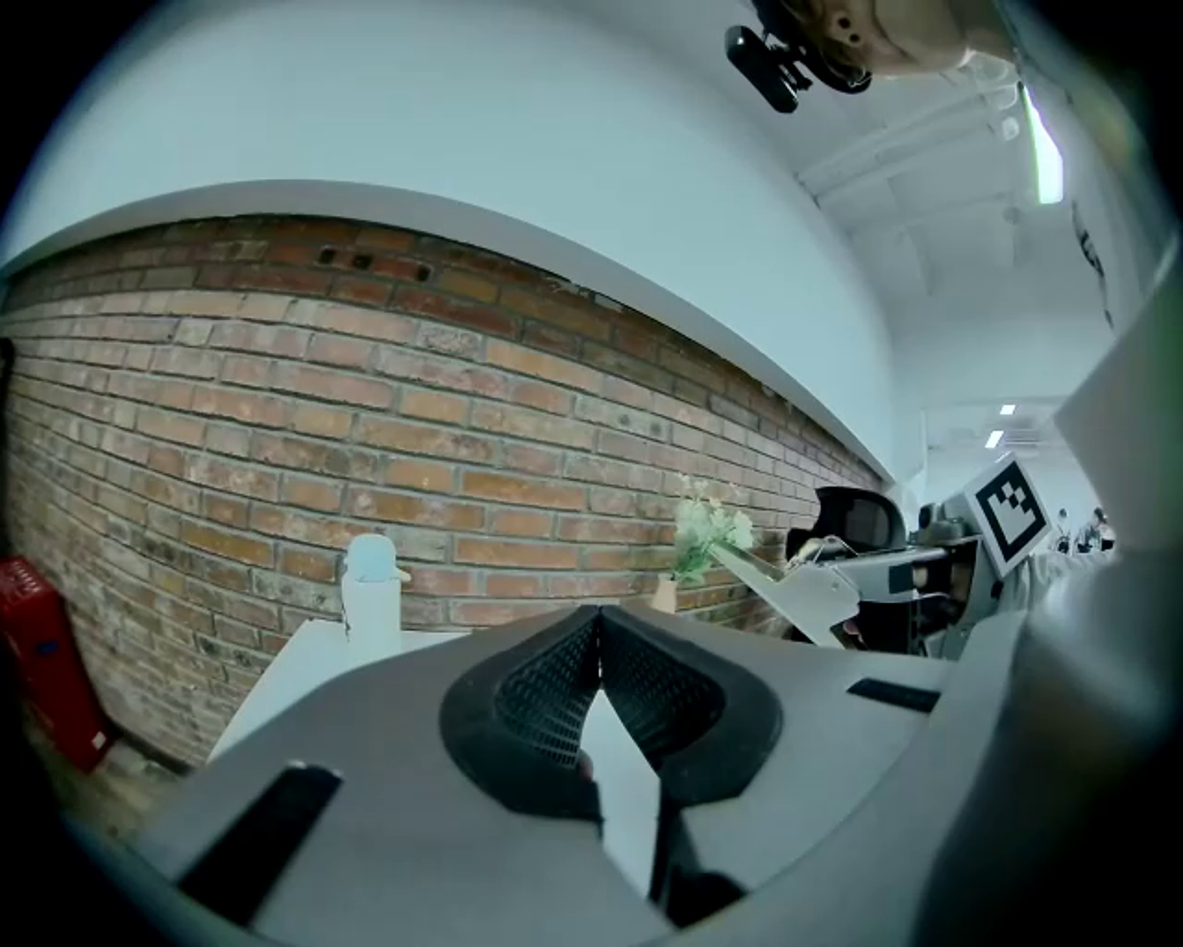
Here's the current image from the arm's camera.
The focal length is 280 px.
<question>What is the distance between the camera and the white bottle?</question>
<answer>Close to 29.4 cm.</answer>
